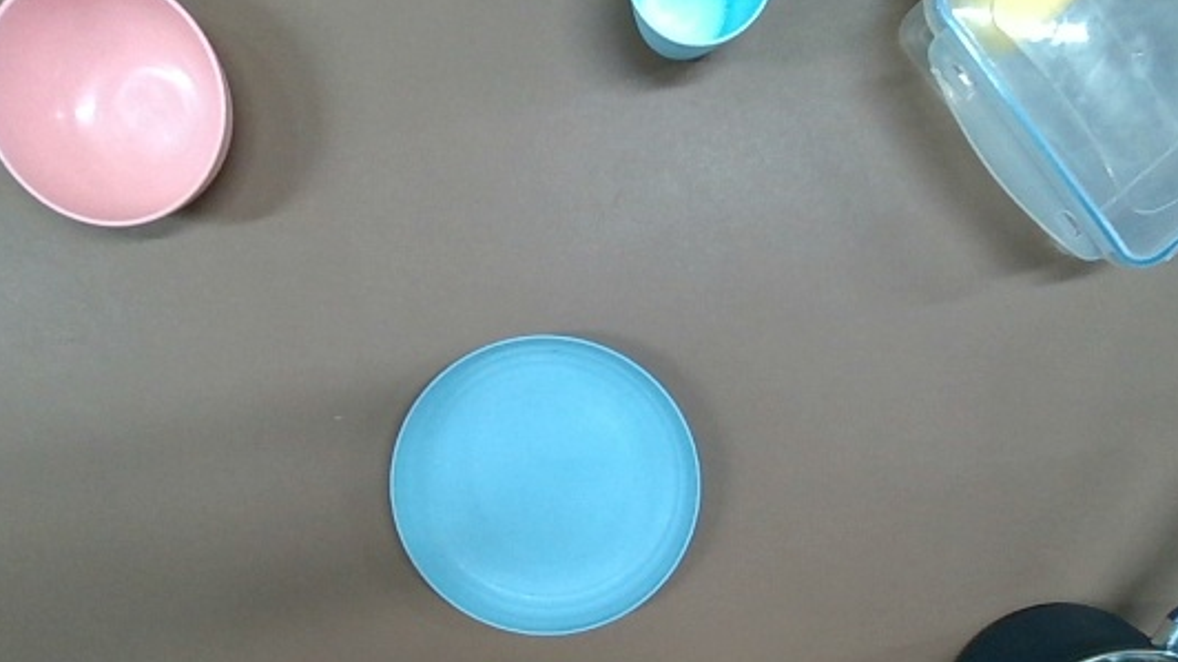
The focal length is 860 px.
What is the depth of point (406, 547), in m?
0.568
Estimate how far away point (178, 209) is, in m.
0.539
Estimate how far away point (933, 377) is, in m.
0.562
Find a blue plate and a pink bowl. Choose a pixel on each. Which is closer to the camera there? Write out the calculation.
Blue plate: at (548, 479), depth ≈ 57.5 cm
Pink bowl: at (105, 96), depth ≈ 51.5 cm
Compare the depths: 51.5 < 57.5
Closer: pink bowl
